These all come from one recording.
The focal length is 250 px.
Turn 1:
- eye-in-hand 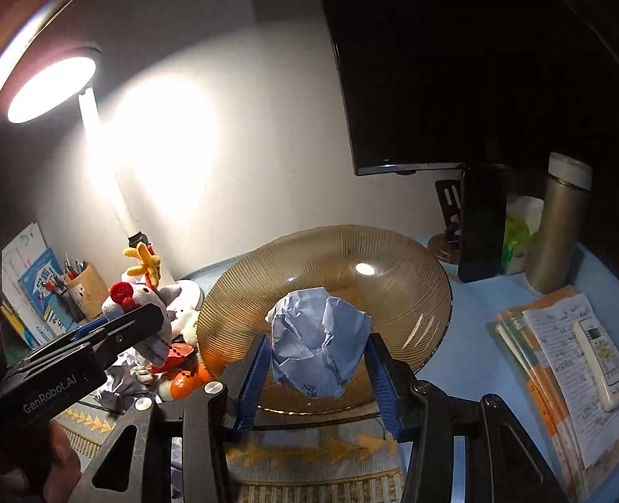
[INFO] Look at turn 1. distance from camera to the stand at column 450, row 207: 337 millimetres
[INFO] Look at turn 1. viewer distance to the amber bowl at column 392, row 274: 303 millimetres
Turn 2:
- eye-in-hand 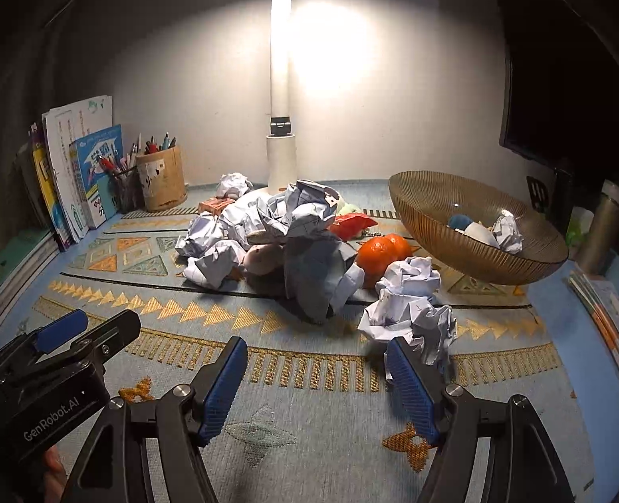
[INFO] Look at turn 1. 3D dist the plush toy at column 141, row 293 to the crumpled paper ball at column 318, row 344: 119 millimetres
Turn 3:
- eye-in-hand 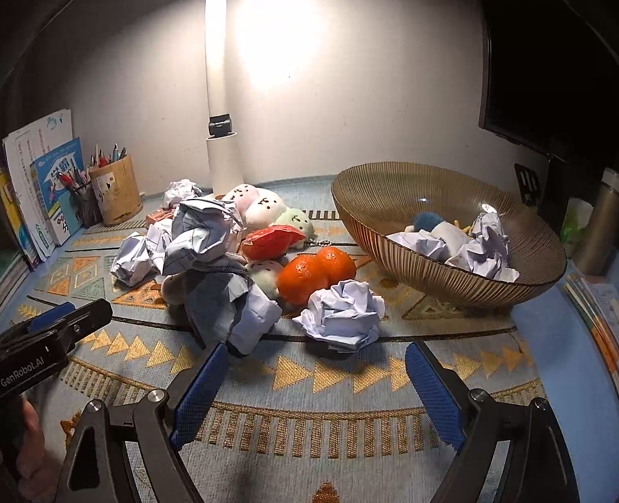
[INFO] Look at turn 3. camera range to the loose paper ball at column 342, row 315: 146 millimetres
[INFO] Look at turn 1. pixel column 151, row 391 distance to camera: 197 millimetres
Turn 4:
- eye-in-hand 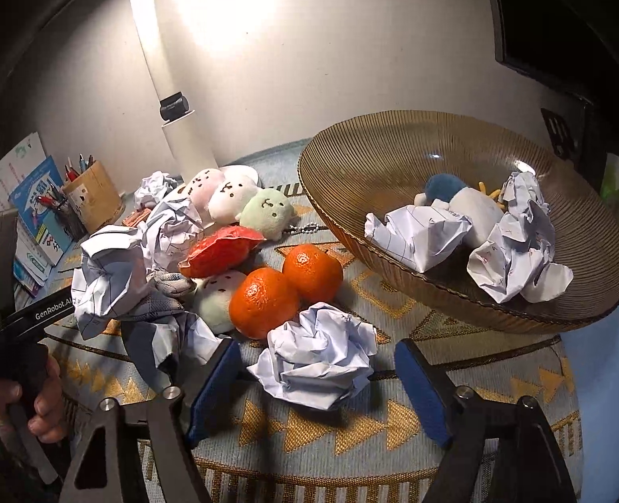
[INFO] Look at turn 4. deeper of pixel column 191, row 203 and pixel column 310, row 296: Pixel column 191, row 203
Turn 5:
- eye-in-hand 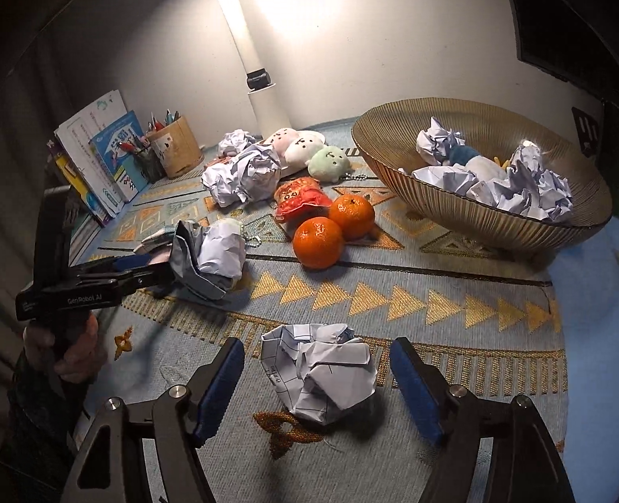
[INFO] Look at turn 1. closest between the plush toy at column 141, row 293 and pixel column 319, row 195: The plush toy at column 141, row 293
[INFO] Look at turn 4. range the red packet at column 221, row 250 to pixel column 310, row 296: 57 millimetres
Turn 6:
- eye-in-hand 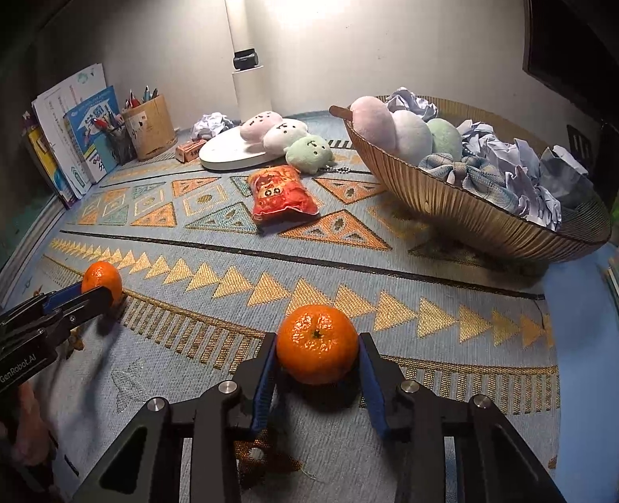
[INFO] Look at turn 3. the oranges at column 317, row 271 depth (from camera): 179 millimetres
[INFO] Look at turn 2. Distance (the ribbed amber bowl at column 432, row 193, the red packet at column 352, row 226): 229 millimetres
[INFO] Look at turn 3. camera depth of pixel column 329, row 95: 329 millimetres
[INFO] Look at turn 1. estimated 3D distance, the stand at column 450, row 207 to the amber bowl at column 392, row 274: 154 millimetres
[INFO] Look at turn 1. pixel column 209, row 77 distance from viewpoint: 283 millimetres
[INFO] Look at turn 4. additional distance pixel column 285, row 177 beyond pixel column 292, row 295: 173 millimetres
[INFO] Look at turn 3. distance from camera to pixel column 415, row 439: 107 millimetres
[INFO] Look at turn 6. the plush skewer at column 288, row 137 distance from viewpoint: 244 millimetres
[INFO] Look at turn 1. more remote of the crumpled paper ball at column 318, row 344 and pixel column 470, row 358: Pixel column 470, row 358
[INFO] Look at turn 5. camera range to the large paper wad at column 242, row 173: 251 millimetres
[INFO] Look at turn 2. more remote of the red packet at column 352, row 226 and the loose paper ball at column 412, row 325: The red packet
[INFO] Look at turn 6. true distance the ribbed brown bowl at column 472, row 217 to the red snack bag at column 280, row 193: 141 millimetres
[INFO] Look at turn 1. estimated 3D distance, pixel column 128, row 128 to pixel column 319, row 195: 366 millimetres
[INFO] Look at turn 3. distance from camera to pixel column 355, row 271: 204 millimetres
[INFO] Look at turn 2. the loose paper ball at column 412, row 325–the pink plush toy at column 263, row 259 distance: 143 millimetres
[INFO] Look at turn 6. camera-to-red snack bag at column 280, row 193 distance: 194 millimetres
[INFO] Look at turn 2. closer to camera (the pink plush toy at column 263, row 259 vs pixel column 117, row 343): Pixel column 117, row 343
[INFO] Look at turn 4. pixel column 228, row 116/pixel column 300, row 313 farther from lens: Pixel column 228, row 116
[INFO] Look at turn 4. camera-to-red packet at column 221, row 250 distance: 134 millimetres
